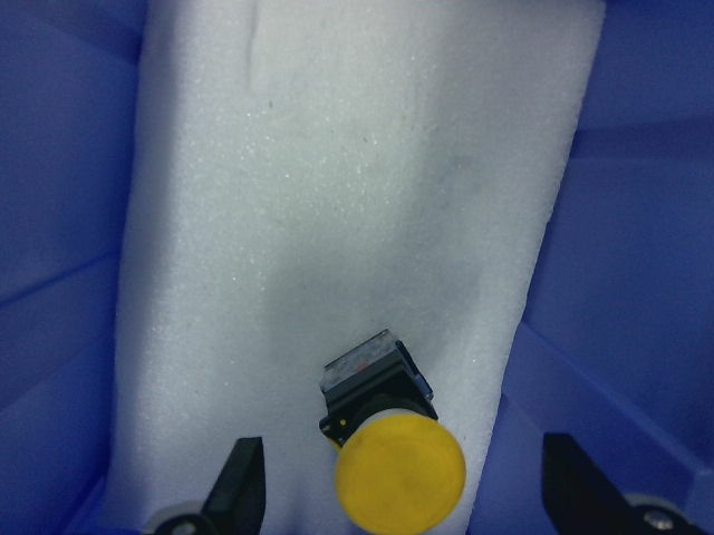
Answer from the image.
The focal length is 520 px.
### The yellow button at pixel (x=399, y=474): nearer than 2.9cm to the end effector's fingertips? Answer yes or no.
Yes.

